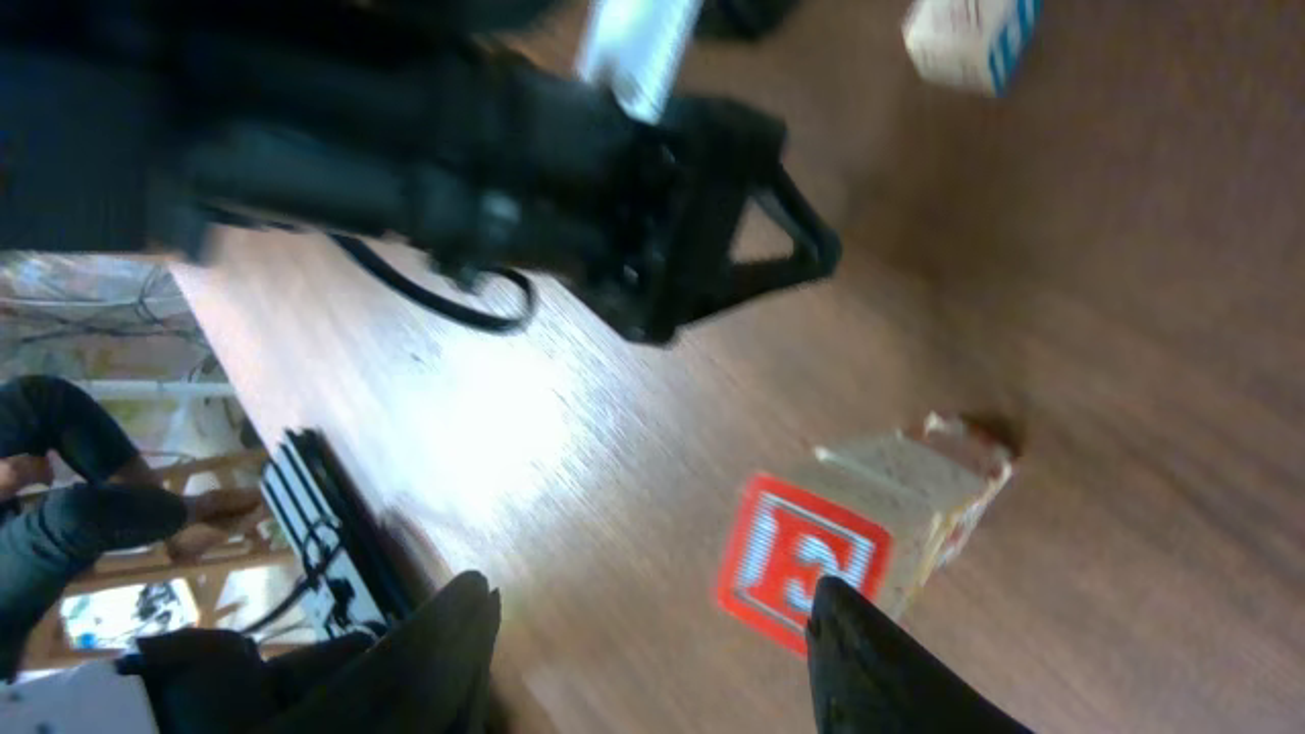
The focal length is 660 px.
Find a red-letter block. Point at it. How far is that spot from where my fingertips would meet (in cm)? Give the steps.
Where the fingertips would meet: at (645, 607), depth ~ 9.5 cm
Red-letter block: at (800, 541), depth ~ 12.6 cm
Ahead = object depth - fingertip depth = 12.6 - 9.5 = 3.1 cm
Right of the fingertips ~ 2.9 cm
Down from the fingertips ~ -0.1 cm
Distance = sqrt(ahead**2 + right**2 + down**2) = sqrt(3.1**2 + 2.9**2 + (-0.1)**2) = 4.2 cm
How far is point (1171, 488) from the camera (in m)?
0.209
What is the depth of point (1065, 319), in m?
0.227
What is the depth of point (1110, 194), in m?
0.221
